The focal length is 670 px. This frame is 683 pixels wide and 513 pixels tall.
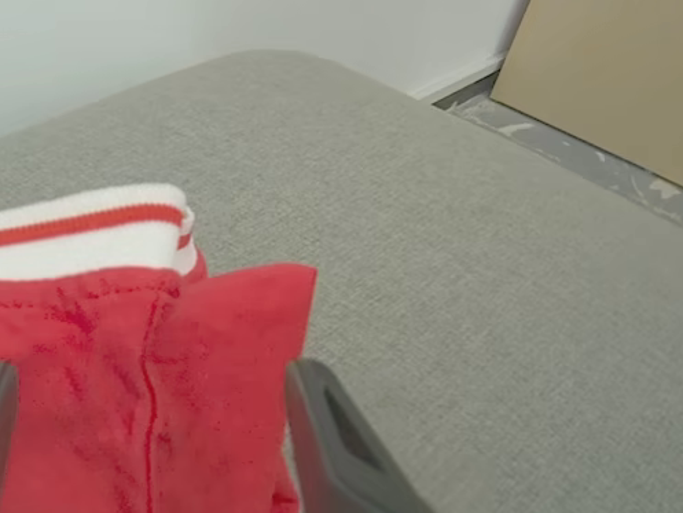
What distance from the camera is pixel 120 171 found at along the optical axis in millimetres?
367

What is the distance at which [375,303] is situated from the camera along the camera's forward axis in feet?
1.087

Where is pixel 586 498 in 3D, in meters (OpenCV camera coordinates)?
(0.094, 0.096, 0.284)

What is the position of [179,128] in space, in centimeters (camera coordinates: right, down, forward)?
(-9.9, -8.0, 42.3)

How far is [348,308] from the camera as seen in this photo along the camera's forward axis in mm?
322

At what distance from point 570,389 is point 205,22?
538mm

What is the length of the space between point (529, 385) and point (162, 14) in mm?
508

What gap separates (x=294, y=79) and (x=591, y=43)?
2.850 ft

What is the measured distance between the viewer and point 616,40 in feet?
4.088

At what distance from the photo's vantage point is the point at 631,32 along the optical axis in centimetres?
123.4

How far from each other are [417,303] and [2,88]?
40.8cm

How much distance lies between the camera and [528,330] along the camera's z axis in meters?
0.352

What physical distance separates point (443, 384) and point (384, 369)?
0.026 meters

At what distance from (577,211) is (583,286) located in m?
0.083

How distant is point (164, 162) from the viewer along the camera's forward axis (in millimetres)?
384

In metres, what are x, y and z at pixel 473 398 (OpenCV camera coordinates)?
(0.055, 0.061, 0.303)

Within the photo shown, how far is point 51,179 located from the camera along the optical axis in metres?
0.346

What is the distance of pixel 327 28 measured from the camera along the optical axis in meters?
0.892
